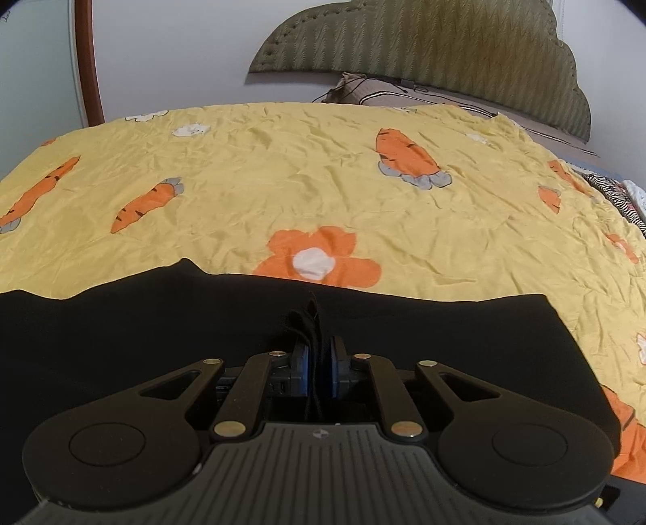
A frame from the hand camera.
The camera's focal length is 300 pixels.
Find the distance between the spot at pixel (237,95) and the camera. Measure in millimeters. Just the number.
1104
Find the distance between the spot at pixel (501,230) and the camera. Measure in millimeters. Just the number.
298
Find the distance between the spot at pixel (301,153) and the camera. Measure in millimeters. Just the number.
380
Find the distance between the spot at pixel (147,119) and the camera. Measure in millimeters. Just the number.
502
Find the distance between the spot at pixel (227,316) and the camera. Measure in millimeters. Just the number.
179
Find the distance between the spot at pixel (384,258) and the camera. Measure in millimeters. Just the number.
246
